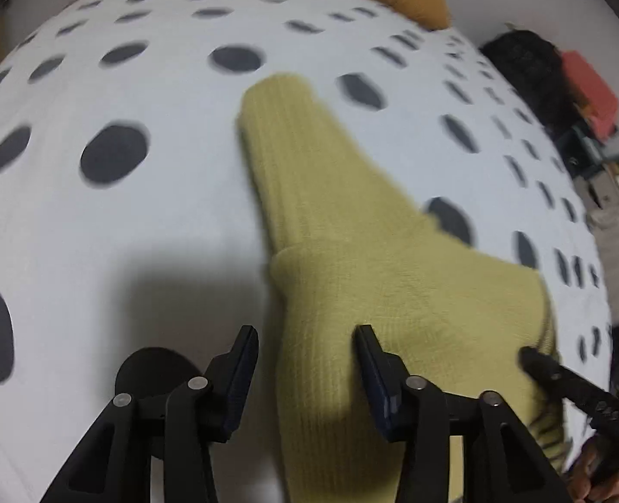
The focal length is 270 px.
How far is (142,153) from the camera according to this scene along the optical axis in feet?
0.49

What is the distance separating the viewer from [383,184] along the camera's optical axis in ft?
0.55

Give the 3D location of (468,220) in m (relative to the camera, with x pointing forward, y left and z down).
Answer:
(0.224, -0.154, -0.032)

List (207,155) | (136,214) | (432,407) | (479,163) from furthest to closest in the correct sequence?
1. (479,163)
2. (207,155)
3. (136,214)
4. (432,407)

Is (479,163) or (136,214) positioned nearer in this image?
(136,214)

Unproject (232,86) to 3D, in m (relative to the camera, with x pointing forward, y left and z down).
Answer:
(0.197, 0.067, -0.147)

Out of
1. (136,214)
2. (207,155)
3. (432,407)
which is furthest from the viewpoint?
(207,155)

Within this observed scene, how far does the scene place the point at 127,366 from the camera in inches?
4.14

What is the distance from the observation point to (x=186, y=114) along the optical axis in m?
0.17

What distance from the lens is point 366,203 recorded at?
6.02 inches

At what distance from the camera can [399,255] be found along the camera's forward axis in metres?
0.15

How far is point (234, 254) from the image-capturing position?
0.15m

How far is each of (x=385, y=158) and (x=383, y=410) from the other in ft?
0.67

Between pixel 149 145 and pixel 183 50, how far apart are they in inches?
6.05

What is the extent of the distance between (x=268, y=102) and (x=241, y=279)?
11.1 centimetres

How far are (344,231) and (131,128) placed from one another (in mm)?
175

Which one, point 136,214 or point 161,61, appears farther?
point 161,61

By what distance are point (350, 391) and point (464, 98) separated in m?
0.51

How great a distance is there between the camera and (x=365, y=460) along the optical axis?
0.251ft

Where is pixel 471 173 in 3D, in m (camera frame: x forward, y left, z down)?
(0.259, -0.188, -0.093)

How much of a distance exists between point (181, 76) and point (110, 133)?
8.9 centimetres

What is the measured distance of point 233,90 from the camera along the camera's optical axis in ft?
0.64

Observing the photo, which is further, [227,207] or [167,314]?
[227,207]
